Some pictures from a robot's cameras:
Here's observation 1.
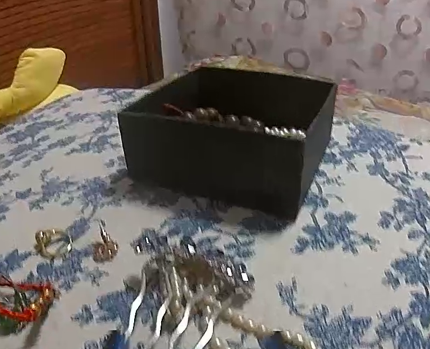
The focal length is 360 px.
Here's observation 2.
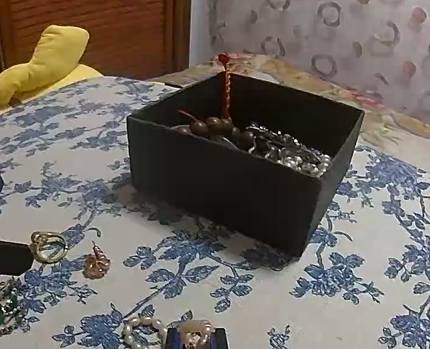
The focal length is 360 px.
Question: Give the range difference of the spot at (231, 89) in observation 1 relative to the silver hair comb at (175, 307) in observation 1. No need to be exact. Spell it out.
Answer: One hundred sixty-eight millimetres.

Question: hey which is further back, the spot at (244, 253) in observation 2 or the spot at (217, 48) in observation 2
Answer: The spot at (217, 48) in observation 2.

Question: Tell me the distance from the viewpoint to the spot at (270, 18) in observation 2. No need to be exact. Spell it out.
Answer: Two thousand sixty-eight millimetres.

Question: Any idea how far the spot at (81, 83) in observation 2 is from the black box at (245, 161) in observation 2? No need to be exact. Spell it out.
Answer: Three hundred sixty-four millimetres.

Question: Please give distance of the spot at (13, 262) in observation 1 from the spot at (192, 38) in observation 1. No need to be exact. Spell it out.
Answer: Two thousand three hundred twenty-four millimetres.

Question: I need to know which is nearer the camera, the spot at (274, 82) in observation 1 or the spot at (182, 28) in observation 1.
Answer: The spot at (274, 82) in observation 1.

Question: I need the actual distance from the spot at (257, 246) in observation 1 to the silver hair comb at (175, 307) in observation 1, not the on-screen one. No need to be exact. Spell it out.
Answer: Sixty-five millimetres.

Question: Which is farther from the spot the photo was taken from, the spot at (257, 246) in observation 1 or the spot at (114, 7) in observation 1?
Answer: The spot at (114, 7) in observation 1.

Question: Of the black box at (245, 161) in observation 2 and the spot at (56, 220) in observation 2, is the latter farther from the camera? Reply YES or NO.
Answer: YES.

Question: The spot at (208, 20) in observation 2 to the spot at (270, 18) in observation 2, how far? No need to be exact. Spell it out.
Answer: Four hundred forty millimetres.

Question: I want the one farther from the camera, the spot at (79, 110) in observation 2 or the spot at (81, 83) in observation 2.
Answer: The spot at (81, 83) in observation 2.

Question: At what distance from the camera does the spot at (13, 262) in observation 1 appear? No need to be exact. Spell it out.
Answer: One hundred ninety-eight millimetres.

